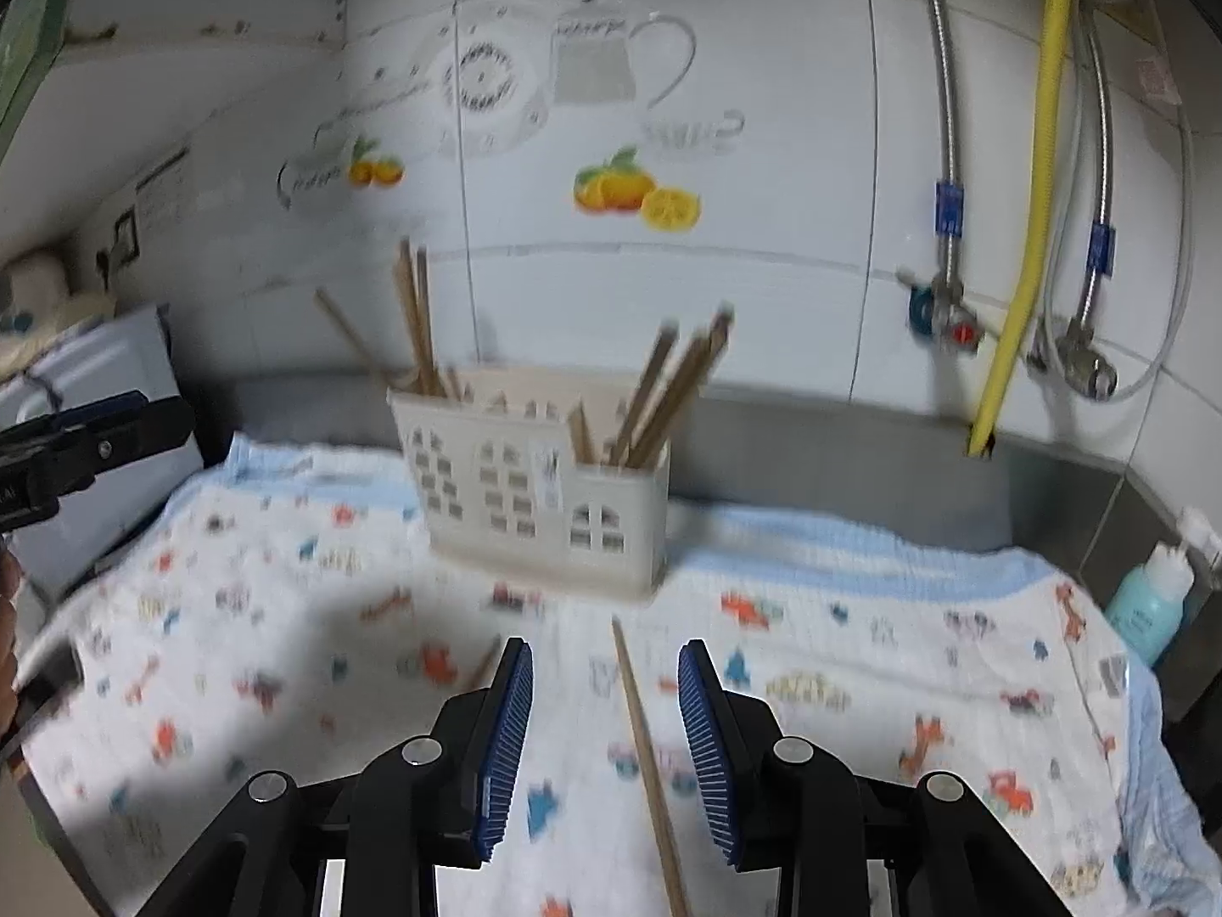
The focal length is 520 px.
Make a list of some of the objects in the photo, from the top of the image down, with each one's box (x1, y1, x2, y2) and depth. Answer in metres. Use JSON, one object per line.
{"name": "metal valve", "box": [896, 269, 984, 354], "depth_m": 0.288}
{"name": "wooden chopstick", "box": [624, 332, 709, 469], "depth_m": 0.212}
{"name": "white plastic basket", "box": [389, 367, 669, 595], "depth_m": 0.341}
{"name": "wooden chopstick", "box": [567, 402, 597, 464], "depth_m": 0.372}

